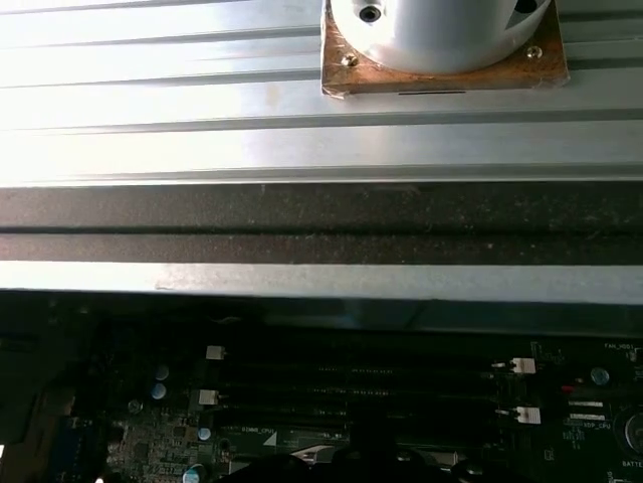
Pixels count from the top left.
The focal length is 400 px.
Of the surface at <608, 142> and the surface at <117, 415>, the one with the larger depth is the surface at <608, 142>.
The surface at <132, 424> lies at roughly 20.2 centimeters from the camera.
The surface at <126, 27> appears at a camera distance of 31.9 centimeters.
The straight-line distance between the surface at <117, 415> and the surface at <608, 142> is 32.1 centimeters.
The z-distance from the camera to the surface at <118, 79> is 30.0 centimeters.
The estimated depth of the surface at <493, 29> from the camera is 23.5 centimeters.
